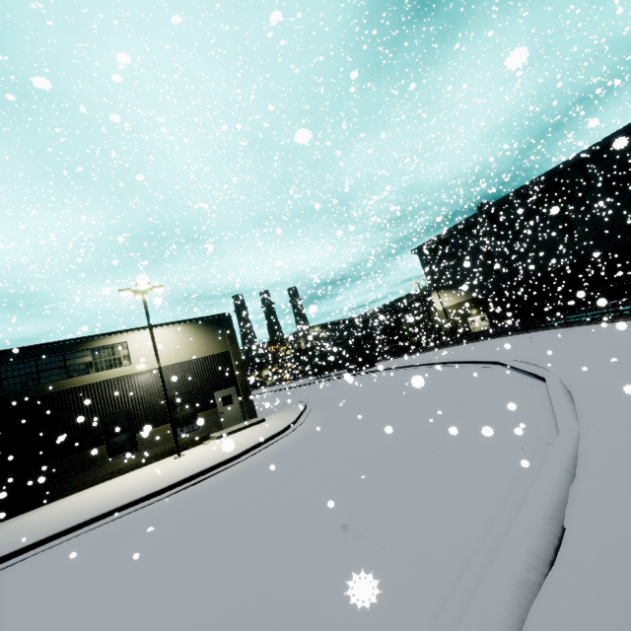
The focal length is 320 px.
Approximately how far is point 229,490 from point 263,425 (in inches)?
362

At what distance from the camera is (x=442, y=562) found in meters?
4.22

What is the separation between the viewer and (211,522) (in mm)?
7742

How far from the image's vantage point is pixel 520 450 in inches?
266

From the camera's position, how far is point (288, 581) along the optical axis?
4730 mm

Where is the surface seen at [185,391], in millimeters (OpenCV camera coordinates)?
(-8302, 4893, 20203)

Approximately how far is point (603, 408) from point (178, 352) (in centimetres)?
2052

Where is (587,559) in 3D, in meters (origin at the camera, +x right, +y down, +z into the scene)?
(2.84, 2.55, 3.29)

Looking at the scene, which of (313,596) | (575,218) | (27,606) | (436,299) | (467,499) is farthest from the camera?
(436,299)

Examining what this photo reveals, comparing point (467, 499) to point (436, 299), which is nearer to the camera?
point (467, 499)

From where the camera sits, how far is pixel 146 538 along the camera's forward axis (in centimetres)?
785

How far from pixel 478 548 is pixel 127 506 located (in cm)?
1112

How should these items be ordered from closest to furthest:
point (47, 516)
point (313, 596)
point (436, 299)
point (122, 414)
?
point (313, 596) → point (47, 516) → point (122, 414) → point (436, 299)

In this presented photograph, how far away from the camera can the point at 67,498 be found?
15.6 m

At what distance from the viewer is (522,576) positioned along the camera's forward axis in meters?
3.27

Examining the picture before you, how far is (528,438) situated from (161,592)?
7.97 metres

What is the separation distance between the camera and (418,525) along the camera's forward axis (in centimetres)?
518

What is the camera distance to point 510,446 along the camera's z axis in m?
7.07

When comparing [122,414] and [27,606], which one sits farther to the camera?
[122,414]

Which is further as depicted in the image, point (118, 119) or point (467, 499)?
point (467, 499)

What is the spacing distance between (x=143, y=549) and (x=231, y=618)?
4.30 m

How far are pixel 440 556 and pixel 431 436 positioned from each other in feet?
17.0

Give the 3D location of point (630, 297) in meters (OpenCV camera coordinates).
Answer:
(29.36, -1.70, 29.41)
